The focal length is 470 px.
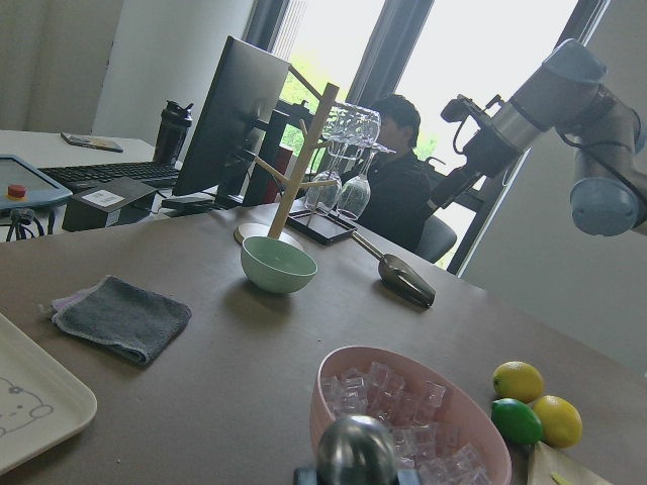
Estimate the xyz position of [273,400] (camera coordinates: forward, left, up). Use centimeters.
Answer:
(53.6, 5.8, -17.7)

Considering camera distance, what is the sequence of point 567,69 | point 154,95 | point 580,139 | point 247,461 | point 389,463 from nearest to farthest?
point 389,463 → point 247,461 → point 567,69 → point 580,139 → point 154,95

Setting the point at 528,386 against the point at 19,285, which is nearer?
the point at 19,285

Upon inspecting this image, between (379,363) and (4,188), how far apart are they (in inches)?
31.44

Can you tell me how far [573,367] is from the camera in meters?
1.017

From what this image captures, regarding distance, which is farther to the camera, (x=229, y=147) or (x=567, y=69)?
(x=229, y=147)

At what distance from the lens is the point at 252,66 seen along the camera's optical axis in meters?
0.989

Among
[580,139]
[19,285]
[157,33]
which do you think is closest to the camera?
[19,285]

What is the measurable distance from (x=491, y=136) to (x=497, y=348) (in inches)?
17.66

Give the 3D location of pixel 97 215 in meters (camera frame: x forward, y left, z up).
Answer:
(0.893, 0.430, 0.056)

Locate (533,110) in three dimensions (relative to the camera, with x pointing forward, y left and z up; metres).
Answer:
(0.690, -0.307, 0.198)

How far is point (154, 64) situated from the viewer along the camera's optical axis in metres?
2.339

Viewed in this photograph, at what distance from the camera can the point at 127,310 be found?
56.4 cm

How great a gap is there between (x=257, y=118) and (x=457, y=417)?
34.79 inches

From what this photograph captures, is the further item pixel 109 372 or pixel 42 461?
pixel 109 372

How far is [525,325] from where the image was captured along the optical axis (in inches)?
45.17

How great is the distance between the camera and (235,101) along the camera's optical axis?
3.212 ft

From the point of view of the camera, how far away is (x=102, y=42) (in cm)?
207.5

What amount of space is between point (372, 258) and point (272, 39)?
7.659 ft

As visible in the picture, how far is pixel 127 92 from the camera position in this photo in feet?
7.464

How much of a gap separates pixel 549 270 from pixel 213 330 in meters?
2.010

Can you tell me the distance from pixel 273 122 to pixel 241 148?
10.5 centimetres

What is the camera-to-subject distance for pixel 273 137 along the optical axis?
1.136m
